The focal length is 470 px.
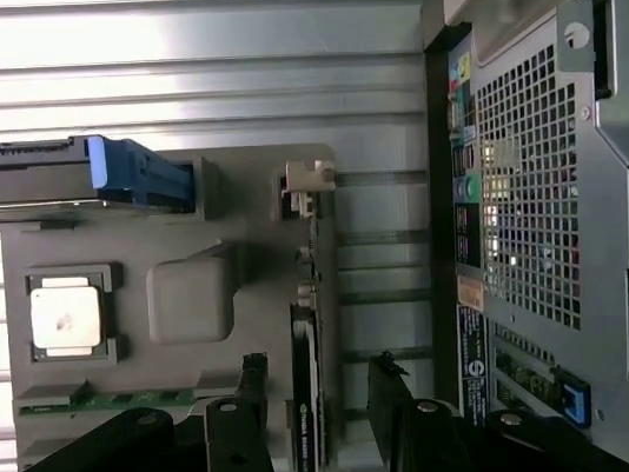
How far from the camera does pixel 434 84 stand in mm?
292

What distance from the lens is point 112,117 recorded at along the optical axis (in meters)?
0.303

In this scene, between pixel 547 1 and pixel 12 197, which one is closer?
pixel 12 197

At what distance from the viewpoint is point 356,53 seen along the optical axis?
1.010 feet

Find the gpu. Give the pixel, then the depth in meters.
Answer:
(308,398), 0.234 meters

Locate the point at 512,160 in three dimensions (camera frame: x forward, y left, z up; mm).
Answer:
(220, -93, 36)

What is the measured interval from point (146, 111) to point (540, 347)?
0.268 metres

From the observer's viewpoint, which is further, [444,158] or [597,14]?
[444,158]

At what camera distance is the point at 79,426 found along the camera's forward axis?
297 millimetres

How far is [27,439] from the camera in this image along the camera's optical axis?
0.296 meters

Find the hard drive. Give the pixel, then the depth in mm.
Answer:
[28, 167], 148 mm

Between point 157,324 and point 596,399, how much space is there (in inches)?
6.23

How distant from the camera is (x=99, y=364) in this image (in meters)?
0.288

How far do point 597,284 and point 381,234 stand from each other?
161 millimetres

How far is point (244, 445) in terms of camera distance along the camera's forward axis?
0.089 m

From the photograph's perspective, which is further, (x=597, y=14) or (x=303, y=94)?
(x=303, y=94)

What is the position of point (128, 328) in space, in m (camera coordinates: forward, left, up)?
(0.300, 0.122, -0.061)

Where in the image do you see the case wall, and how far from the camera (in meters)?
(535,174), 0.200 meters

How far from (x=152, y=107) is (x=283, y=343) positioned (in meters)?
0.180

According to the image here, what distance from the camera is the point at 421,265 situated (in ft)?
1.038
